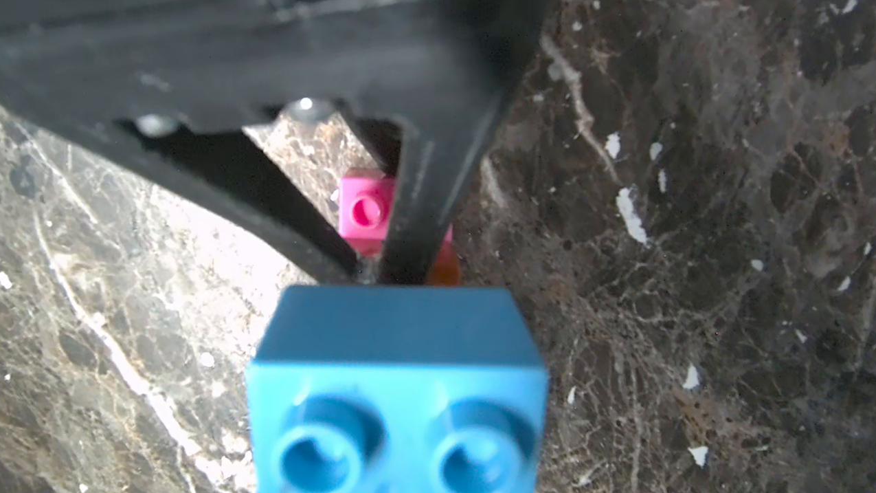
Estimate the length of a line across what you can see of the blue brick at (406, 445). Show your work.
True span ≈ 3.2 cm
Endpoints: (253, 445), (539, 445)
Span in the image = 539 - 253 = 286 px
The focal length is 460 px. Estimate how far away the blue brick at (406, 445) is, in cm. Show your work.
Depth = focal length * true span / span in the image = 460 * 3.2 / 286 = 5.1 cm
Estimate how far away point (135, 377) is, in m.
0.161
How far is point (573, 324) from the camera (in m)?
0.154
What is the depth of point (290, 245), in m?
0.085
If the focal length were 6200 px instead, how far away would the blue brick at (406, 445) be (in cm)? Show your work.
Depth = focal length * true span / span in the image = 6200 * 3.2 / 286 = 69.4 cm
